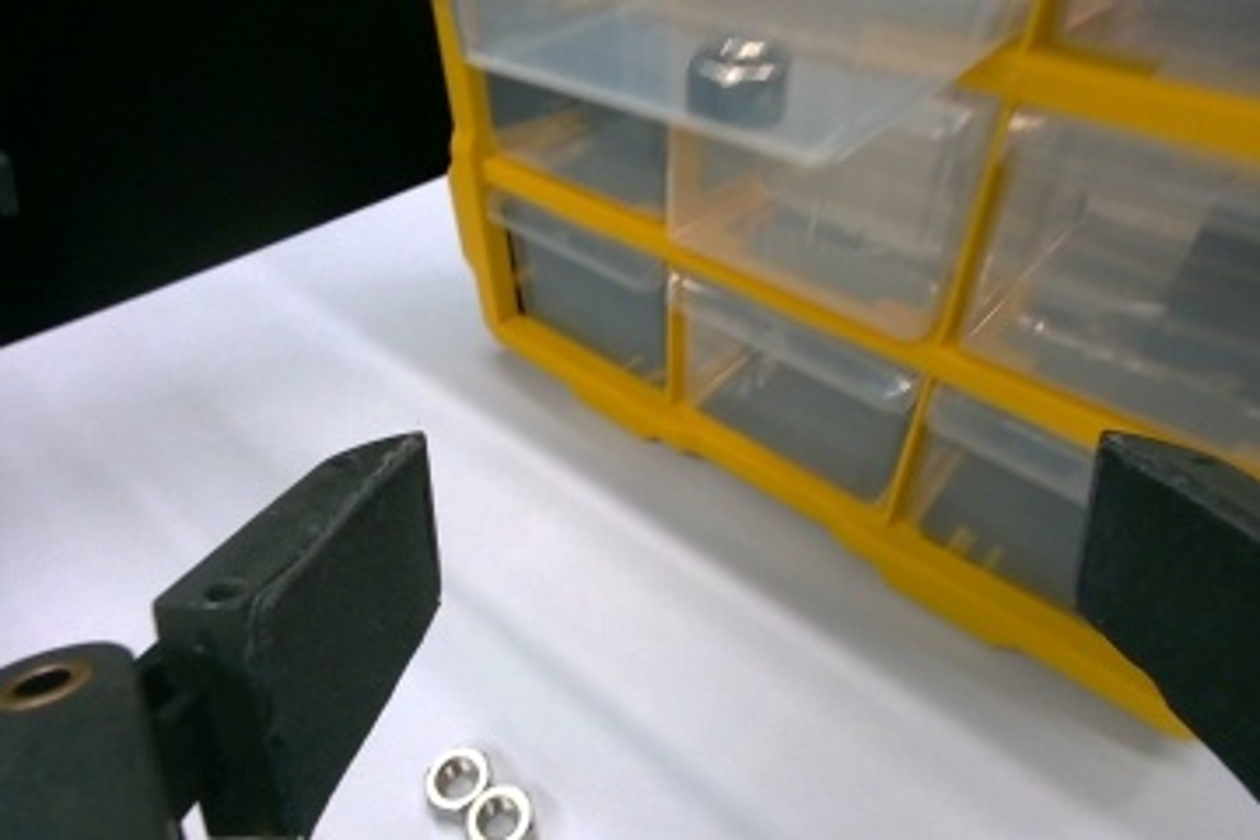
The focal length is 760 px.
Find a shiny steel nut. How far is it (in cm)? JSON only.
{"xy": [460, 771], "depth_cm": 26.9}
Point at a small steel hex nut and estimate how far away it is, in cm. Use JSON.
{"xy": [736, 64], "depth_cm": 15.2}
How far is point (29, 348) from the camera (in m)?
0.45
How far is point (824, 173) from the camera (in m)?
0.26
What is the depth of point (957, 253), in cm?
23.9
